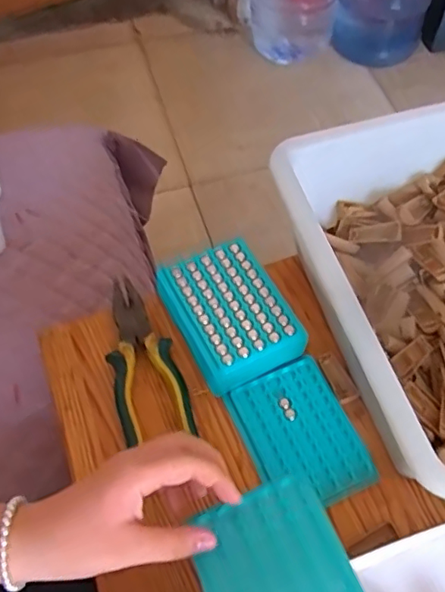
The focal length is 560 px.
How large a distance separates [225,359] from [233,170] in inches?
38.23

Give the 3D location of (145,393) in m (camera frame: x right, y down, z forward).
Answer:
(-0.071, 0.090, 0.515)

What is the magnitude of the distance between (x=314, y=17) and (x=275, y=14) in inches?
4.78

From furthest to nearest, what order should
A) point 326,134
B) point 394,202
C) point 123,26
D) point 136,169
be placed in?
point 123,26 → point 136,169 → point 394,202 → point 326,134

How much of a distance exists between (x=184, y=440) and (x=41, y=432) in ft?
0.89

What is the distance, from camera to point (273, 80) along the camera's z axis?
1.73 m

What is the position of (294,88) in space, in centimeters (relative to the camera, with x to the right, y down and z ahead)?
(22.5, -64.5, 175.0)

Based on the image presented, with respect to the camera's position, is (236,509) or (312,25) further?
(312,25)

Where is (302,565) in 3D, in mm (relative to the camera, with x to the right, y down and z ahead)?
(53, 177, 361)

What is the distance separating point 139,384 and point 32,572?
0.20 metres

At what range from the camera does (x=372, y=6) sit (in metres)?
1.55

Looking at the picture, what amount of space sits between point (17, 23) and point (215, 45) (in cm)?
64.0

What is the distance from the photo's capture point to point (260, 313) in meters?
0.51

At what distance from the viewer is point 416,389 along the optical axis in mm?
456

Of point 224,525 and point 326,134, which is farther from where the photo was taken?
point 326,134

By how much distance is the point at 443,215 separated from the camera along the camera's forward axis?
55.3 cm

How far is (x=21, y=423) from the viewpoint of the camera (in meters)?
0.59

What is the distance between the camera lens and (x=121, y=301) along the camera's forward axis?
0.55 m

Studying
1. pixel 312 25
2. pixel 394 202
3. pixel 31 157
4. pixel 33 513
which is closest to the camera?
pixel 33 513

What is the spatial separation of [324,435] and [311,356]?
7.6cm

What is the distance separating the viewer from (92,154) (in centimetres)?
81.3

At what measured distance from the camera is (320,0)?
1.50m

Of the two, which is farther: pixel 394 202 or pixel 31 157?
pixel 31 157
